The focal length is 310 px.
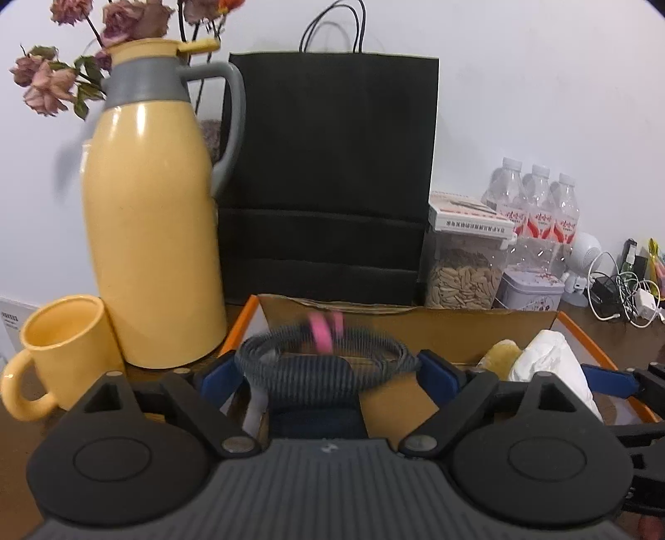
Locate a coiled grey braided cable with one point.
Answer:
(324, 353)

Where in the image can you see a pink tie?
(322,330)

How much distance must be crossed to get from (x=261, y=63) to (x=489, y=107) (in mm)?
346

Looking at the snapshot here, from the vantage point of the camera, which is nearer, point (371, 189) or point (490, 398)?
point (490, 398)

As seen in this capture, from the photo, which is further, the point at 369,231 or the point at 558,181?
the point at 558,181

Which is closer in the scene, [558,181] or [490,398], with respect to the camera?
[490,398]

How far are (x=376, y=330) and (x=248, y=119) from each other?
277 mm

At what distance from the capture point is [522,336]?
11.15 inches

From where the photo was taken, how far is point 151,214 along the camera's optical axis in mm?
219

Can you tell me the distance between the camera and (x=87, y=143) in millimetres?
275

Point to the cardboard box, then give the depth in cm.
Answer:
(416,328), 28.5 cm

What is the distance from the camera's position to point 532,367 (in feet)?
0.556

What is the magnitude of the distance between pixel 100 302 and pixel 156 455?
0.835 ft

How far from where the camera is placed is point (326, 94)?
0.309 meters

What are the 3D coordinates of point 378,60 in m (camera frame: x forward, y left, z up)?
(0.285, -0.054, 0.245)

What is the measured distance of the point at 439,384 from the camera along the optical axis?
118 millimetres

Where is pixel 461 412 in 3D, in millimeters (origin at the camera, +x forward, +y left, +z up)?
(71, -35, -36)

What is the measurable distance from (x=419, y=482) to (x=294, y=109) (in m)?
0.362

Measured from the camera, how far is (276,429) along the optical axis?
197 millimetres

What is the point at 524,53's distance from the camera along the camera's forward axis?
0.340m
